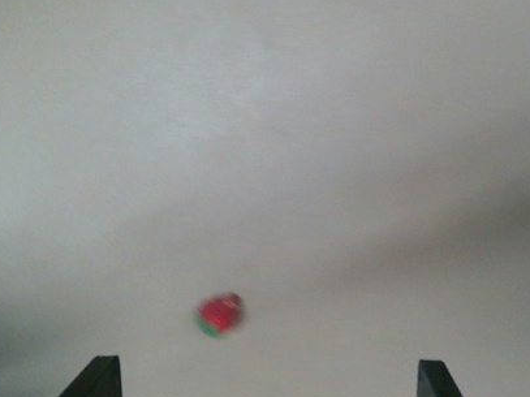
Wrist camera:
Jaw opening for the small red strawberry near (218,314)? Reply in plain English. The real width of the small red strawberry near (218,314) is roughly 1.7 in.
